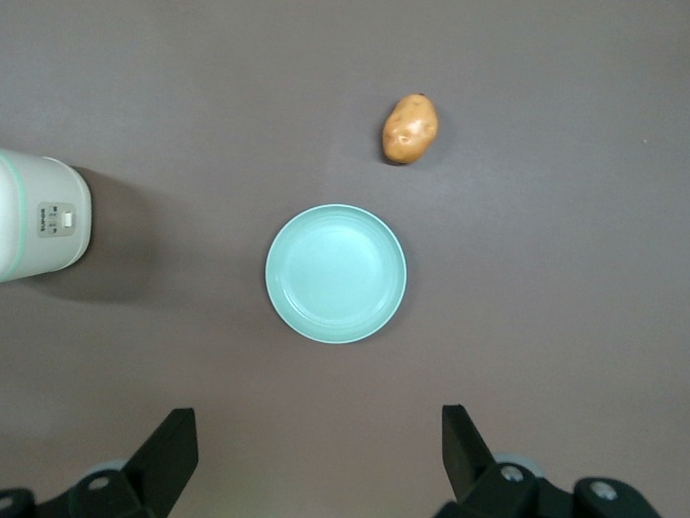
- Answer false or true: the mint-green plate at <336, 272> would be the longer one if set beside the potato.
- True
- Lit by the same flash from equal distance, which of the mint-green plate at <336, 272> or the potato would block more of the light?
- The mint-green plate
